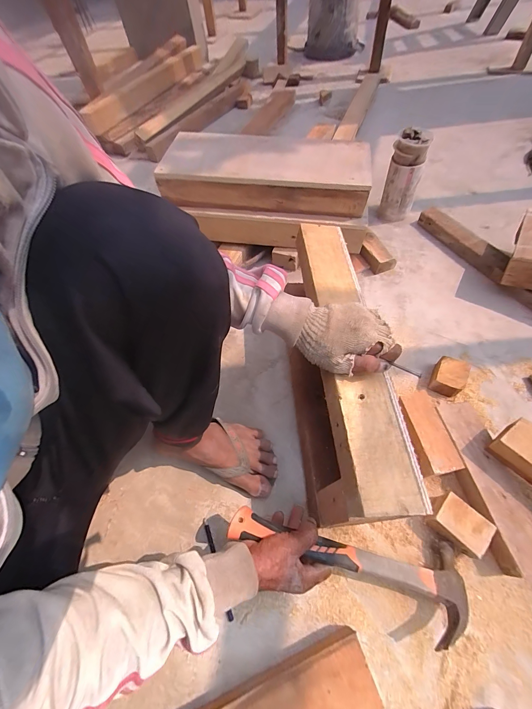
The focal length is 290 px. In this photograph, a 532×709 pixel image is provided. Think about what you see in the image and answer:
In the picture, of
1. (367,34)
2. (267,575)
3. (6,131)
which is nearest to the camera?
(6,131)

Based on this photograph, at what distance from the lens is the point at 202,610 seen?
29.2 cm

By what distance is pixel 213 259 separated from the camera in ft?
0.730

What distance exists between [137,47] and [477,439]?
2161 millimetres

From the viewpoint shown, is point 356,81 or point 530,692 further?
point 356,81

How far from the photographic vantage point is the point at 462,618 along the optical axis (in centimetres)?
37.3

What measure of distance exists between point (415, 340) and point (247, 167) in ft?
1.798

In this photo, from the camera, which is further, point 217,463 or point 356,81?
point 356,81

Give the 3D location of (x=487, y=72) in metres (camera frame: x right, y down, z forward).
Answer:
(1.147, -1.462, 1.518)

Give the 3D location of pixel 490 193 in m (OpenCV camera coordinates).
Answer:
(0.715, -0.512, 0.933)

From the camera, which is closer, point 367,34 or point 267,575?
point 267,575

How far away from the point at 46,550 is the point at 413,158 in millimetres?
1022

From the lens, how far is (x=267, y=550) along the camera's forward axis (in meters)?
0.358

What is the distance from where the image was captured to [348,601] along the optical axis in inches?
16.81

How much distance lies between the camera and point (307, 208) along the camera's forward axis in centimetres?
69.3

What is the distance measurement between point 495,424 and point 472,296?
13.90 inches

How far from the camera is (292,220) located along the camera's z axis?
71.0cm

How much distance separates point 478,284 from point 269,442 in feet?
2.164

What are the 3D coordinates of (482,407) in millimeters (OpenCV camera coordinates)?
(422, 103, 571)

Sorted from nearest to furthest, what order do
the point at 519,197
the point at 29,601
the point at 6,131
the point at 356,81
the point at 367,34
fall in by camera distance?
the point at 6,131, the point at 29,601, the point at 519,197, the point at 356,81, the point at 367,34

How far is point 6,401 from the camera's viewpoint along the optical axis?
0.168 m

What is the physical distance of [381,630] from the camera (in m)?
0.407

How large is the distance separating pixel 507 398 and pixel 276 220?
630 mm
